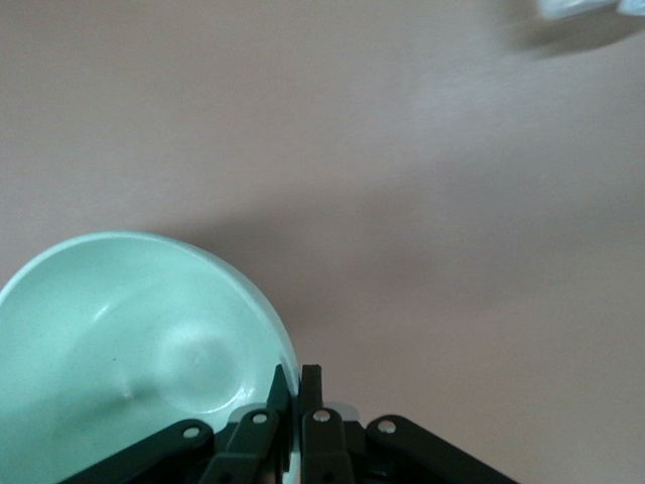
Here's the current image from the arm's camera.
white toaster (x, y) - white toaster not found
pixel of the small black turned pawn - not visible
